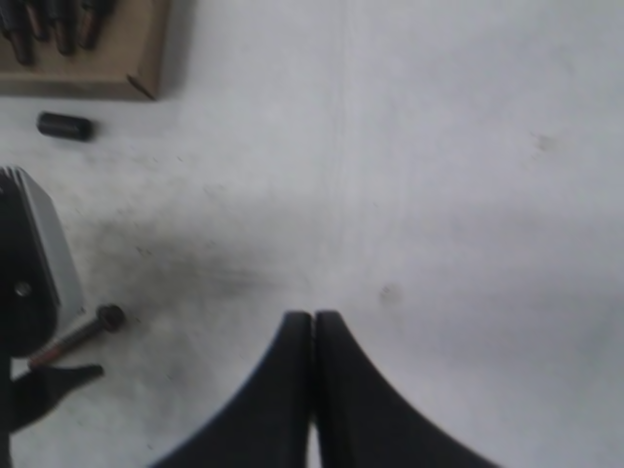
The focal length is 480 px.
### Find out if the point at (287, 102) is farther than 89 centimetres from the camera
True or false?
false

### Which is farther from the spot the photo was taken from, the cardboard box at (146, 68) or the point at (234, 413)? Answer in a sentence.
Out of the cardboard box at (146, 68) and the point at (234, 413), the one further from the camera is the cardboard box at (146, 68).

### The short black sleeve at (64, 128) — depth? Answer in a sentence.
The depth at the short black sleeve at (64, 128) is 35.9 centimetres.

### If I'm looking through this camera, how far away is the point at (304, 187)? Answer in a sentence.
From the viewpoint of this photo, the point at (304, 187) is 34.7 centimetres away.

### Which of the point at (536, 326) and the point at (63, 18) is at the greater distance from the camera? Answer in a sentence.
In this photo, of the point at (536, 326) and the point at (63, 18), the more distant one is the point at (63, 18).

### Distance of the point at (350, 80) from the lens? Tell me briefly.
The depth of the point at (350, 80) is 35.8 centimetres.

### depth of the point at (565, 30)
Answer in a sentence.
Along the camera's viewing axis, the point at (565, 30) is 34.6 centimetres out.

